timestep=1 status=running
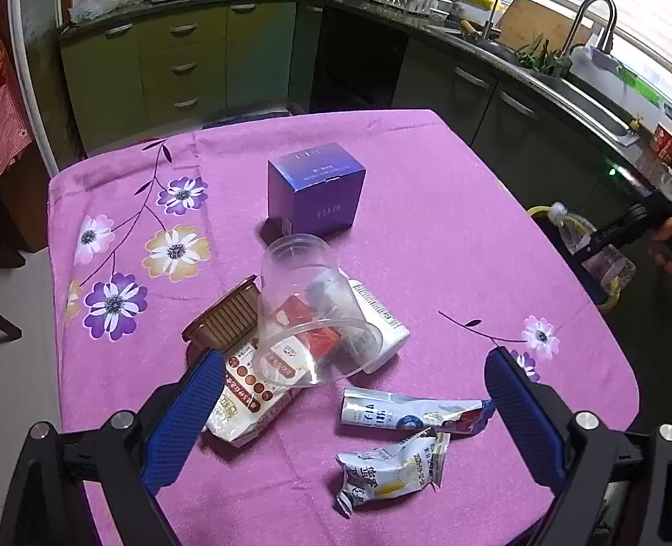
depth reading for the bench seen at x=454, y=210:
40.4 cm
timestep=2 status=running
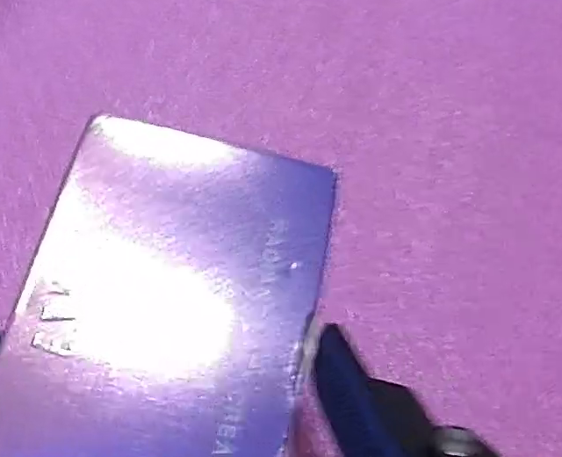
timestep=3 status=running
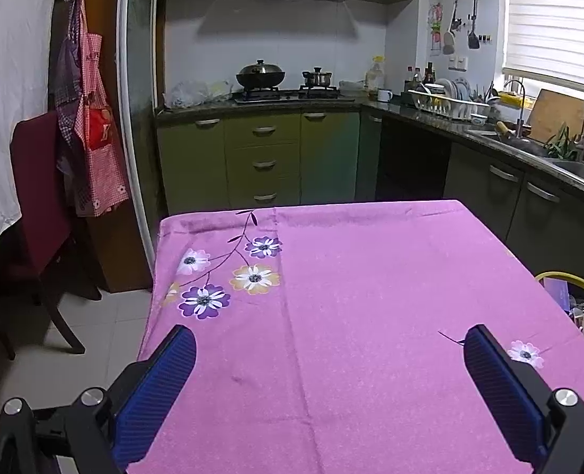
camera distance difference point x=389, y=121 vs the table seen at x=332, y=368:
132.8 cm
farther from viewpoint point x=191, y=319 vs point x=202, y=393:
point x=191, y=319
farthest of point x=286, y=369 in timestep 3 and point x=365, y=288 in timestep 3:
point x=365, y=288 in timestep 3
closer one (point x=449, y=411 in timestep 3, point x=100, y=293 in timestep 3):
point x=449, y=411 in timestep 3
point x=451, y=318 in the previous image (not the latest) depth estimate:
18.5 cm
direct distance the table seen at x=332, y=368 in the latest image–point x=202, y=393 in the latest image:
14.3 cm
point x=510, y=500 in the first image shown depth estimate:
20.2 cm
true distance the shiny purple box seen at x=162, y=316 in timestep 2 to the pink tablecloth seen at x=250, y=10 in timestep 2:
17.4 cm
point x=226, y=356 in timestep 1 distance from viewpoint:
22.2 cm
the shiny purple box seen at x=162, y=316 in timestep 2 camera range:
9.1 cm
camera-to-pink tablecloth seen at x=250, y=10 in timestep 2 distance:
22.4 cm
